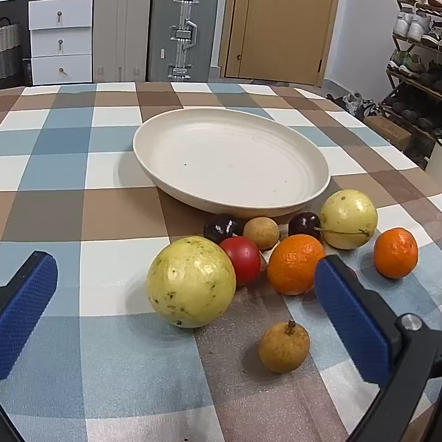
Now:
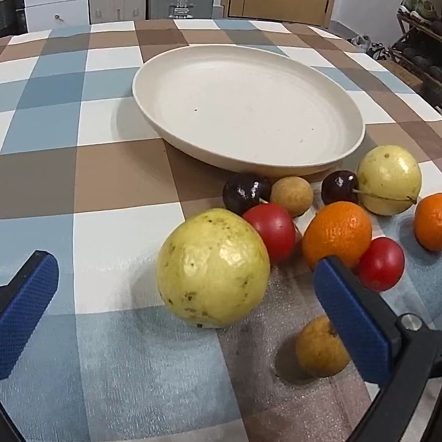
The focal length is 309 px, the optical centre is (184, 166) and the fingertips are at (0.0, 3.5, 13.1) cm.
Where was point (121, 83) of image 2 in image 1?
[123, 139]
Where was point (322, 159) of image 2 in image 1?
[290, 202]
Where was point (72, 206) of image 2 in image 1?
[79, 236]
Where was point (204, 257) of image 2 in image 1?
[182, 266]
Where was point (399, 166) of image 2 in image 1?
[355, 206]
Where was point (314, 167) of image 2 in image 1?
[282, 209]
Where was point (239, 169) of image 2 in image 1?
[218, 211]
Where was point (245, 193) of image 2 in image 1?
[221, 229]
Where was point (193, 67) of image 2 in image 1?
[186, 128]
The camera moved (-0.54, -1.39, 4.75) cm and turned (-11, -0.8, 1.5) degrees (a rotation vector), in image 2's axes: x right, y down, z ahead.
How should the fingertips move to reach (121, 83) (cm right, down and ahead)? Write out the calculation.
Match in image 1: (123, 139)
Lens distortion: small
With the camera's turn undone = (123, 139) rotated by (11, 0.8, -1.5) degrees = (124, 79)
Parallax in y = 79 - 83 = -4 px, too small to triangulate
Depth: about 31.2 cm
Right of the camera: about -6.6 cm
Down from the camera: about -8.6 cm
Offset = (right, down, depth) - fingertips = (-6.6, -8.6, 31.2) - (0.0, 3.5, 13.1) = (-6.6, -12.1, 18.1) cm
Would the fingertips close on that exact spot? no
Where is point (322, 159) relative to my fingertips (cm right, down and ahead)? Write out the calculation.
Match in image 1: (290, 202)
Lens distortion: too large to triangulate
Depth: about 22.8 cm
Right of the camera: about 10.9 cm
Down from the camera: about -0.6 cm
Offset = (right, down, depth) - fingertips = (10.9, -0.6, 22.8) - (0.0, 3.5, 13.1) = (10.9, -4.1, 9.7) cm
Would the fingertips close on that exact spot? no
